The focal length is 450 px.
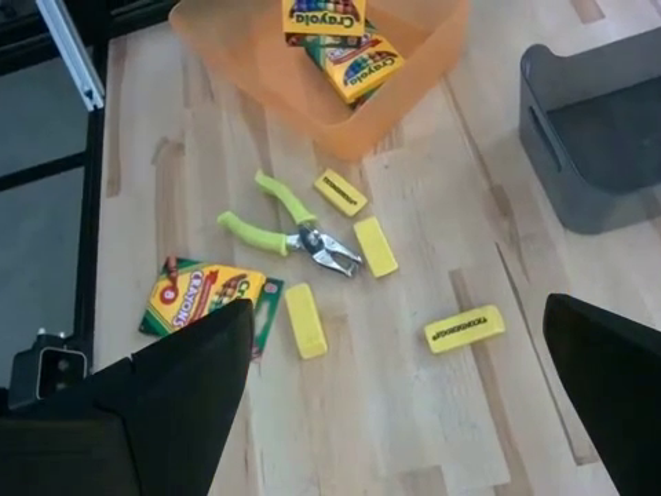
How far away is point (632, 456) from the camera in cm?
7.4

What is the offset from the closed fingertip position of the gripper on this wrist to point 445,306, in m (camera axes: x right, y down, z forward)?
(0.071, 0.028, 0.238)

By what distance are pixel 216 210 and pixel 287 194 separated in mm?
77

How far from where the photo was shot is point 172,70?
524mm

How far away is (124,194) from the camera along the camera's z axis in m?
0.469

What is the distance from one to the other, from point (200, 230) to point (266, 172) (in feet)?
0.270

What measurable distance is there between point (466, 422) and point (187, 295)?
0.811 ft

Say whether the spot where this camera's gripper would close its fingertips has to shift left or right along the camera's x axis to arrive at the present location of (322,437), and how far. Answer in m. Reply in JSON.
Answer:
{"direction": "left", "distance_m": 0.025}

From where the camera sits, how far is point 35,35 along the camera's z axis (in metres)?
0.582

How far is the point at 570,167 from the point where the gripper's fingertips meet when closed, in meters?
0.237

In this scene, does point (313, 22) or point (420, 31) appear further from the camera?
point (420, 31)

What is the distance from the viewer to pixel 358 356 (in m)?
0.349

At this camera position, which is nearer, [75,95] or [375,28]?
[375,28]

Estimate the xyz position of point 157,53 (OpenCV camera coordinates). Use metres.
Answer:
(-0.203, -0.230, 0.542)

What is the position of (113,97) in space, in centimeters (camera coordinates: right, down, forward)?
(-24.7, -17.2, 53.0)

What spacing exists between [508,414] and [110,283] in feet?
1.187

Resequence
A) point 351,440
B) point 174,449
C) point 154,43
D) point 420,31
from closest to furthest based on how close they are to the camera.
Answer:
1. point 174,449
2. point 351,440
3. point 420,31
4. point 154,43

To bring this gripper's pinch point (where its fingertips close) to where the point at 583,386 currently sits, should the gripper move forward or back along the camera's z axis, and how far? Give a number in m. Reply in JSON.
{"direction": "back", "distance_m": 0.020}

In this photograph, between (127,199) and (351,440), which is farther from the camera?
(127,199)

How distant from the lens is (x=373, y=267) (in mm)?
362

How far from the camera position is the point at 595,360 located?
8.3cm

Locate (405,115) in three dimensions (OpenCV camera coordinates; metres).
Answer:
(0.072, -0.127, 0.424)

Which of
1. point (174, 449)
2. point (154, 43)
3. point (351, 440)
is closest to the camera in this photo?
point (174, 449)

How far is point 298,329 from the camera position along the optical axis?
0.359 m

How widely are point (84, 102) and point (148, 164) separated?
0.466 feet

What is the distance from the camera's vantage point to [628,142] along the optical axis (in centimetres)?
35.5

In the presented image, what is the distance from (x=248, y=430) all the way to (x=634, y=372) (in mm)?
322
